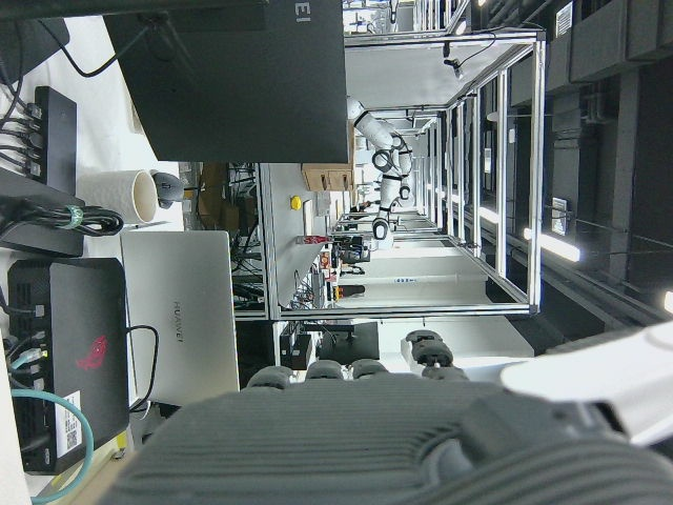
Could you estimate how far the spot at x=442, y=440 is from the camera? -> Depth: 3.4 inches.
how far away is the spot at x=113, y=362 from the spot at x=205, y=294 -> About 6.9 inches, straight-line.
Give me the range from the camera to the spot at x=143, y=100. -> 29.7 inches or so.
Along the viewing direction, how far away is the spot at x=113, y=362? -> About 29.2 inches from the camera.
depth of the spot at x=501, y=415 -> 3.2 inches from the camera.
